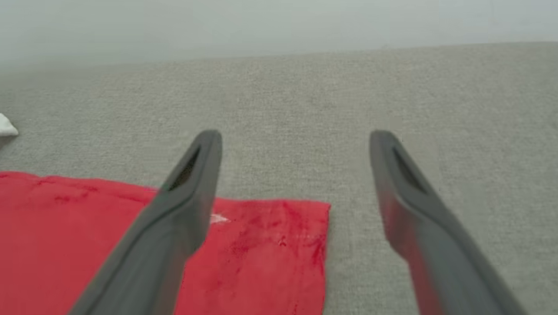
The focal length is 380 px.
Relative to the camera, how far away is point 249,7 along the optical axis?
52.8 cm

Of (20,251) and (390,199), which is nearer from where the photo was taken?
(390,199)

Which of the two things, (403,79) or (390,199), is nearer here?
(390,199)

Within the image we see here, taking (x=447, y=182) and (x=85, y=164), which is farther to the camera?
(x=85, y=164)

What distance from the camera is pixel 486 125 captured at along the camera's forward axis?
27.9 centimetres

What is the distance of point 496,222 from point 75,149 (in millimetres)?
311

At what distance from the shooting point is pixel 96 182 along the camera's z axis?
27.7 centimetres

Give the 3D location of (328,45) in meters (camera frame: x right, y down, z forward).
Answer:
(0.076, -0.170, 0.559)

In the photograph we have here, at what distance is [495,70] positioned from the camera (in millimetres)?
337

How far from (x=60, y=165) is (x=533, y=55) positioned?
0.44m

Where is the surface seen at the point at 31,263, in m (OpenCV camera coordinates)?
(-0.150, 0.064, 0.238)

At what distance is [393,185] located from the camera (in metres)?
0.09

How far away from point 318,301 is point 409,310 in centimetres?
4.5

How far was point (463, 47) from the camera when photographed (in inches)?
15.01

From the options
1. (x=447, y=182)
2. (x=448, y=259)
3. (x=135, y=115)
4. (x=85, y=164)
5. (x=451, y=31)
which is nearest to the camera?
(x=448, y=259)

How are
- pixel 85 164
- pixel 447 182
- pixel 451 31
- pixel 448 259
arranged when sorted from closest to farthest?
pixel 448 259 < pixel 447 182 < pixel 85 164 < pixel 451 31

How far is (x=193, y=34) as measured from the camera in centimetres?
56.8

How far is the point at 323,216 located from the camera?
221 mm

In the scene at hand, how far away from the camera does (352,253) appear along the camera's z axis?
218 mm

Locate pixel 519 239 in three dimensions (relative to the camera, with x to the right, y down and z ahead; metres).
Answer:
(0.136, 0.046, 0.213)

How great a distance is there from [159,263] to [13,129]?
0.35 metres

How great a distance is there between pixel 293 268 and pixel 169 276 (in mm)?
147

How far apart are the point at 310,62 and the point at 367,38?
0.656 feet
